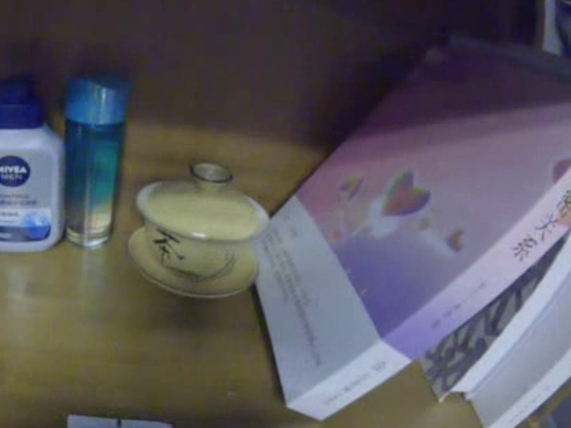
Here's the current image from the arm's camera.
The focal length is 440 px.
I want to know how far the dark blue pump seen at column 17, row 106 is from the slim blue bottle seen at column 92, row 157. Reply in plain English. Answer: approx 6.2 cm
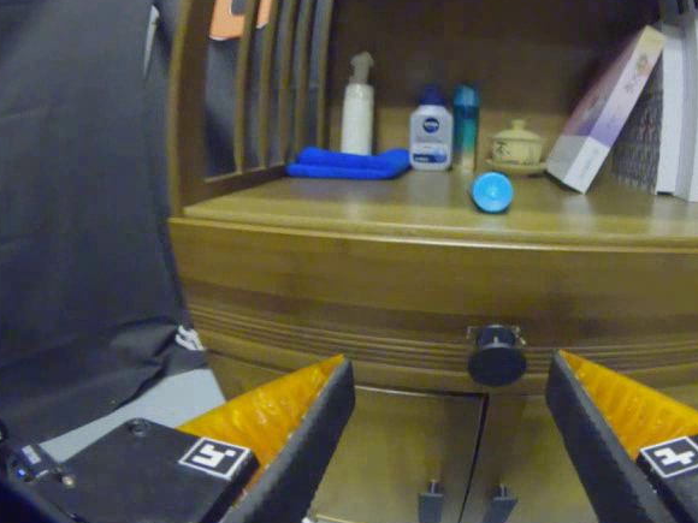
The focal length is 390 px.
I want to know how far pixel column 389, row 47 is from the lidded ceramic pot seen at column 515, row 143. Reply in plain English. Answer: approx 26.7 cm
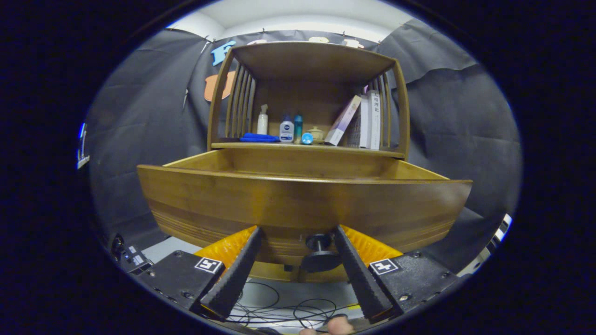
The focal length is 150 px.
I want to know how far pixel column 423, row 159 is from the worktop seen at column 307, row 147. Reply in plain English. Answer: approx 91.7 cm
